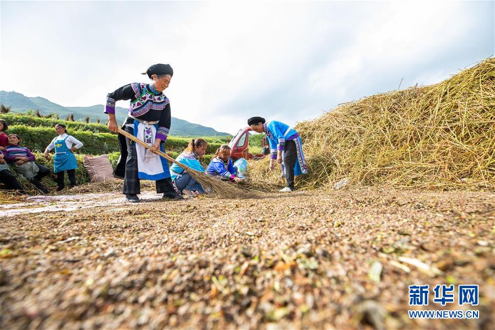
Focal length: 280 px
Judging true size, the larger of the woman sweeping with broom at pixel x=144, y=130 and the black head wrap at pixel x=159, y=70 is the woman sweeping with broom.
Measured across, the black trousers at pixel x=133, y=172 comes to 0.53 m.
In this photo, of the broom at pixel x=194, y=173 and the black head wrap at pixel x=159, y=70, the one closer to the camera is the black head wrap.
